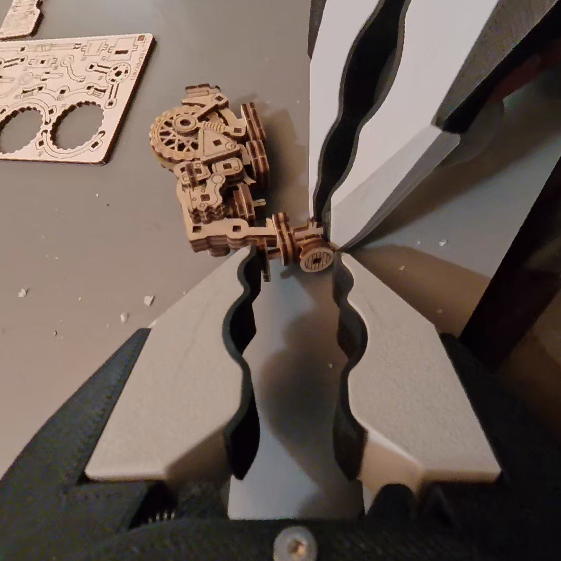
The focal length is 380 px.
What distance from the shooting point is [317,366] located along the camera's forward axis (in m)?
0.145

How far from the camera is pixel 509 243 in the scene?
5.52 inches

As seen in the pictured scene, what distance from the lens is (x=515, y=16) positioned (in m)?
0.082

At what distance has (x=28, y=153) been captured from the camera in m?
0.225

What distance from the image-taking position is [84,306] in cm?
18.3

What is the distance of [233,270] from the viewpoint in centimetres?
11.8

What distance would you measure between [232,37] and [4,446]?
9.12 inches

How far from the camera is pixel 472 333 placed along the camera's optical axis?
0.451ft

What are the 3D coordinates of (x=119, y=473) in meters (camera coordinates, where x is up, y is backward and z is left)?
(-0.032, -0.064, 0.026)

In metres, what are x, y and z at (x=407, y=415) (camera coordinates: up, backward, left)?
(-0.026, -0.071, -0.025)

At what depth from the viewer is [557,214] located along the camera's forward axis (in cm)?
14.6

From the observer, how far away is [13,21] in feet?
0.911

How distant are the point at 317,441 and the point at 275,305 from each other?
0.180 ft

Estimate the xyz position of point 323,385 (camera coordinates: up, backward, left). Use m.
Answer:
(-0.040, -0.142, -0.017)
